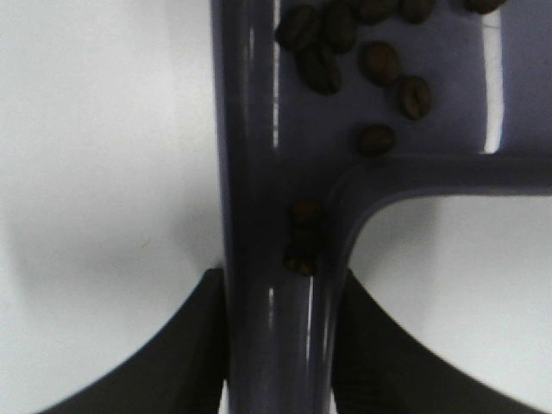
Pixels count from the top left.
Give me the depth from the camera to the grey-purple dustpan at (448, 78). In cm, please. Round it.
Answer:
10 centimetres
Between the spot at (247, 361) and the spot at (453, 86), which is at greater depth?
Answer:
the spot at (247, 361)
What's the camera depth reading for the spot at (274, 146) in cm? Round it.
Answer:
11 centimetres
